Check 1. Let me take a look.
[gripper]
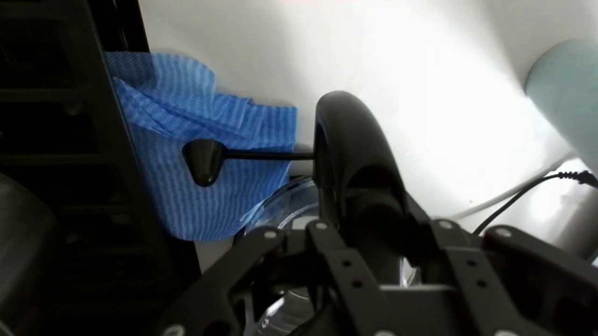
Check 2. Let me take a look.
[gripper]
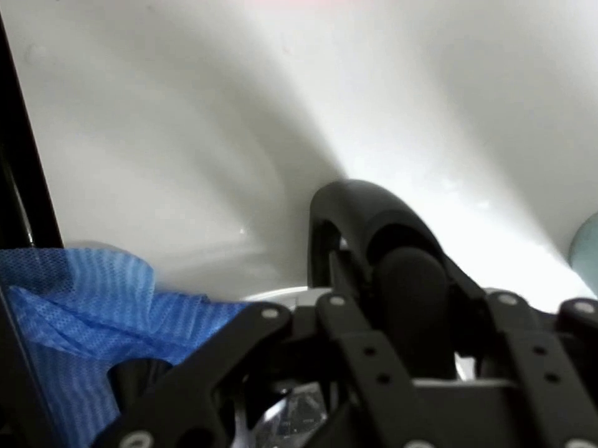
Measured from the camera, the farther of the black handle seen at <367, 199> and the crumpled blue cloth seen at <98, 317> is the crumpled blue cloth.
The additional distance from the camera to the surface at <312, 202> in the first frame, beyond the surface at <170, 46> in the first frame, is 0.04 meters.
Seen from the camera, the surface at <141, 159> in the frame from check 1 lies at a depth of 0.27 meters.
